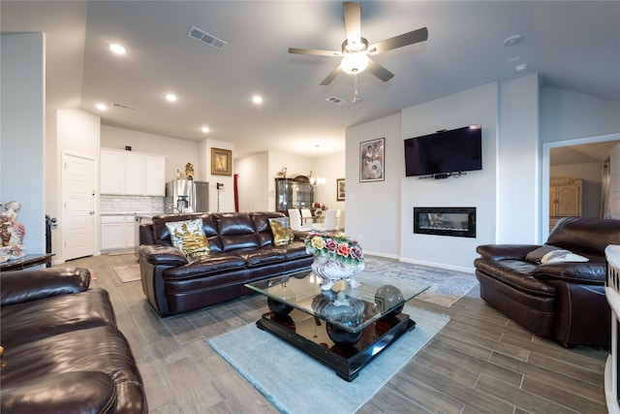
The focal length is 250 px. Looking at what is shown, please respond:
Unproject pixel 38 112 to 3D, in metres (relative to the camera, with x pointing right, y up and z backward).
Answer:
(-2.79, 0.97, -2.62)

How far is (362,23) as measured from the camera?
2645 millimetres

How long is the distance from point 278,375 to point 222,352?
51 centimetres

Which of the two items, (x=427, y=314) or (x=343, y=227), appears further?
(x=343, y=227)

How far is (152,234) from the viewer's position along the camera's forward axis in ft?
10.0

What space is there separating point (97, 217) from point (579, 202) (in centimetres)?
1105

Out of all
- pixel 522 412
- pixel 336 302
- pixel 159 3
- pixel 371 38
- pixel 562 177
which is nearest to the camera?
pixel 522 412

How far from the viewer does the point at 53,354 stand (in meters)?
1.03

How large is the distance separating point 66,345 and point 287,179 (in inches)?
303

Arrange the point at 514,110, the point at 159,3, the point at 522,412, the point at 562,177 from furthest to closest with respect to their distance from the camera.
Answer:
the point at 562,177
the point at 514,110
the point at 159,3
the point at 522,412

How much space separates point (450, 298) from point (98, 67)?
5480 mm

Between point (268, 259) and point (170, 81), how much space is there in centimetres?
314

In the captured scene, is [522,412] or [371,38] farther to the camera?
[371,38]

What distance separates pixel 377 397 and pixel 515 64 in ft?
13.9

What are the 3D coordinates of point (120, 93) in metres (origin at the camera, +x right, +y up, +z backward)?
(-3.21, 1.92, -4.32)

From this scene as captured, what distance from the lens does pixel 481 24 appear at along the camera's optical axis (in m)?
2.62

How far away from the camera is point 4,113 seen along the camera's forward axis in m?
2.48

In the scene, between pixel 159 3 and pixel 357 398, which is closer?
pixel 357 398

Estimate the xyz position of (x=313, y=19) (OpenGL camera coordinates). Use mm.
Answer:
(34, 1886, -2570)

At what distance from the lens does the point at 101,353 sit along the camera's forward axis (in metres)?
1.04

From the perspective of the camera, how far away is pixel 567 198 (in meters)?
6.35

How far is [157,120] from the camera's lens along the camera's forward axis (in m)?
5.70

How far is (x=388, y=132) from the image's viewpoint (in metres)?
5.32
